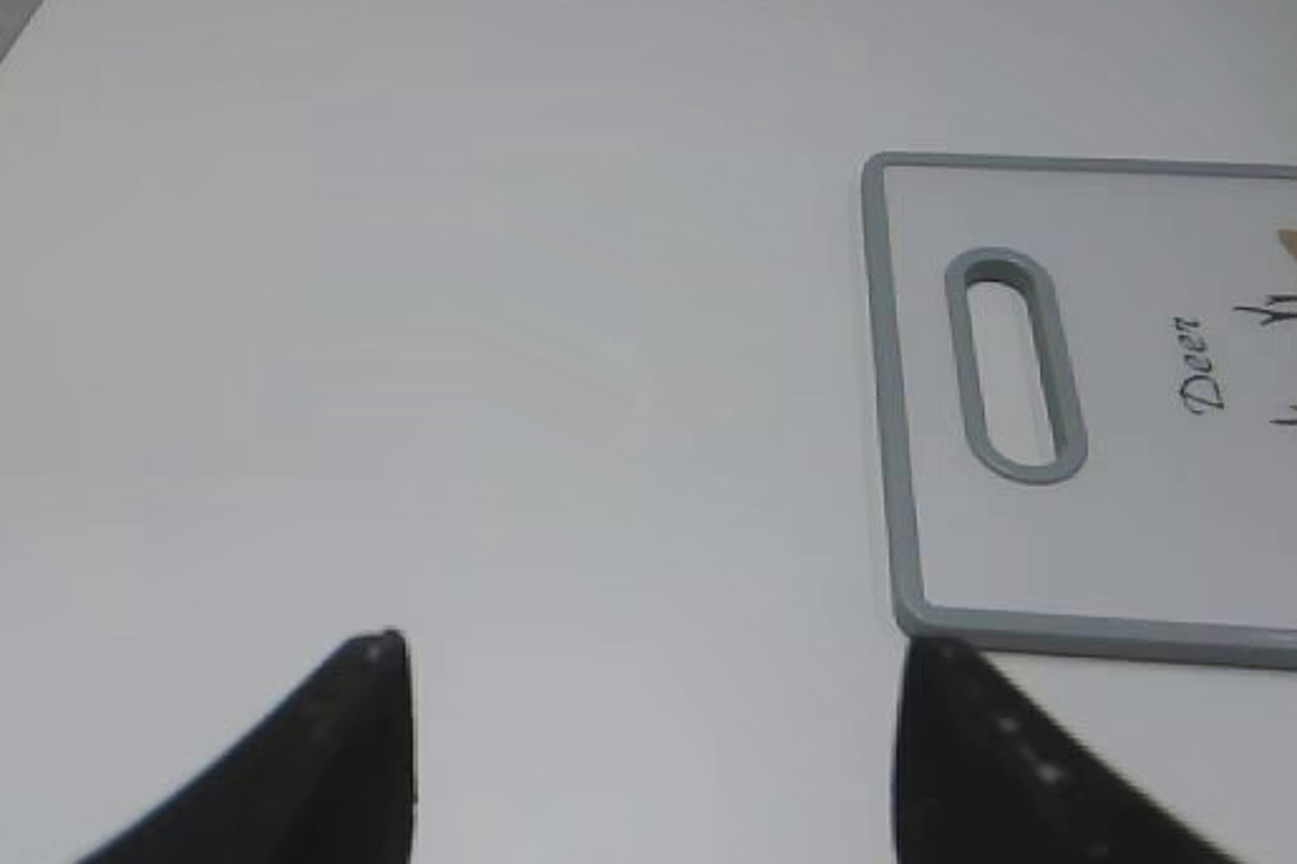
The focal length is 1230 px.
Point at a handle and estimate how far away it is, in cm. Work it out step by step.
Location: (991, 265)
Endpoints: (958, 378), (1067, 355)
Size in the image = √((1067 - 958)² + (378 - 355)²) = 111 px
Real size ≈ 4.0 cm
Distance from the camera = focal length · real size / size in the image = 1230 · 4.0 / 111 = 44.3 cm
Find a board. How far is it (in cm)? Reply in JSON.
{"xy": [1220, 500], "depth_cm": 40.2}
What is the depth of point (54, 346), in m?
0.46
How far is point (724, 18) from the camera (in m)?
0.59
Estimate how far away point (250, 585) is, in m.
0.39
